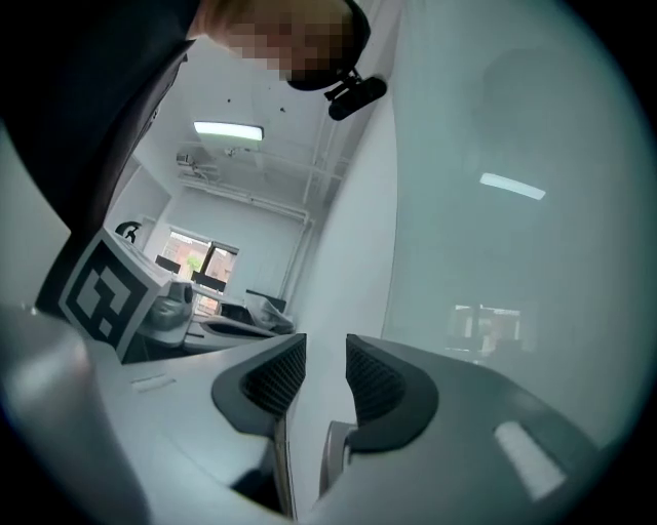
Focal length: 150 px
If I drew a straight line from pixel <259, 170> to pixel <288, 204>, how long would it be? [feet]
3.8
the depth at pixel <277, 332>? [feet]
3.7
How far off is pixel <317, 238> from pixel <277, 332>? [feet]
8.7
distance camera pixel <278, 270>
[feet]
10.7
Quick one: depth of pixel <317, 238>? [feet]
11.6
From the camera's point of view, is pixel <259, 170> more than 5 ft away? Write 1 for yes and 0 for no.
1
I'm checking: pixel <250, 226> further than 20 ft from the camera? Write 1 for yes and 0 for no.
0
